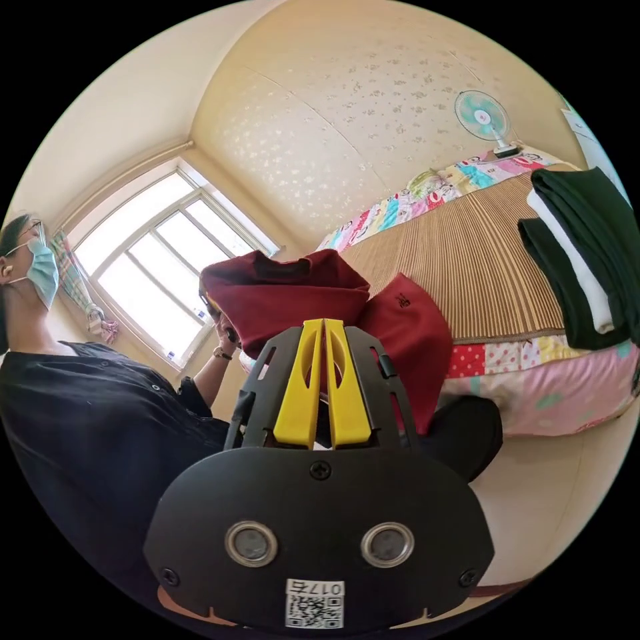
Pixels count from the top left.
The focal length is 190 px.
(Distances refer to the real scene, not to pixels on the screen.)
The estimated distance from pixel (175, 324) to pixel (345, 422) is 7.1 feet.
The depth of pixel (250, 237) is 7.3 feet.
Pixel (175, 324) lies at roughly 5.2 feet from the camera.
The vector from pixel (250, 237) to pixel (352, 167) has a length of 5.0 feet.
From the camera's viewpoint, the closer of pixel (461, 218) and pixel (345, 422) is pixel (345, 422).
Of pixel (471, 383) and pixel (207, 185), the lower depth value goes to pixel (471, 383).
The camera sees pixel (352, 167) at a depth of 4.5 feet.
